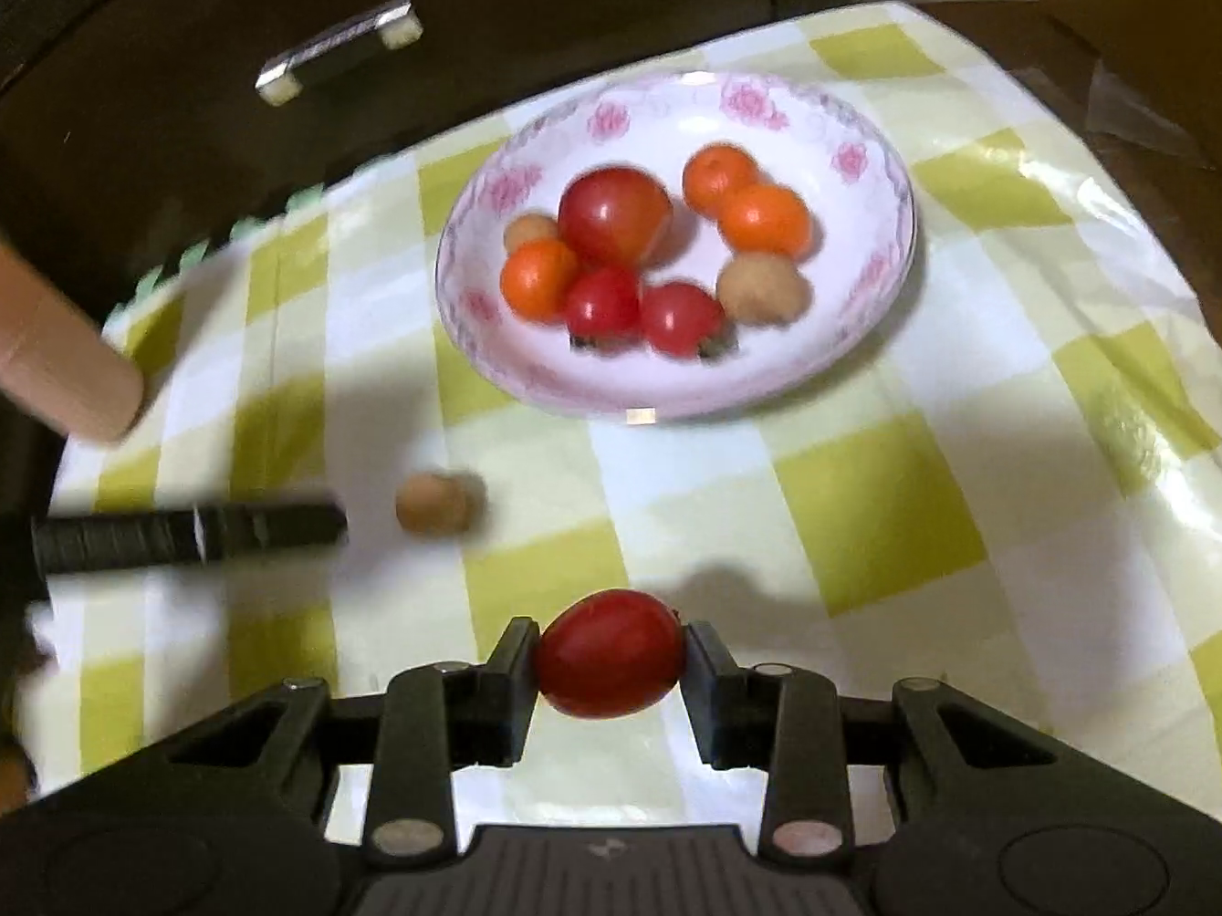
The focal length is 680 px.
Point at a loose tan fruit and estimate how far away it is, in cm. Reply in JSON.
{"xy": [438, 500], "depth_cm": 23.2}
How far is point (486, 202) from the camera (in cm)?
27.5
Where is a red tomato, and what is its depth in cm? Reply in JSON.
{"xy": [608, 651], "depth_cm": 13.1}
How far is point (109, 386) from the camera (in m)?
0.299
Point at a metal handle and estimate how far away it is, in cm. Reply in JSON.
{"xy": [339, 51], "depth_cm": 27.6}
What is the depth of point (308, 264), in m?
0.332
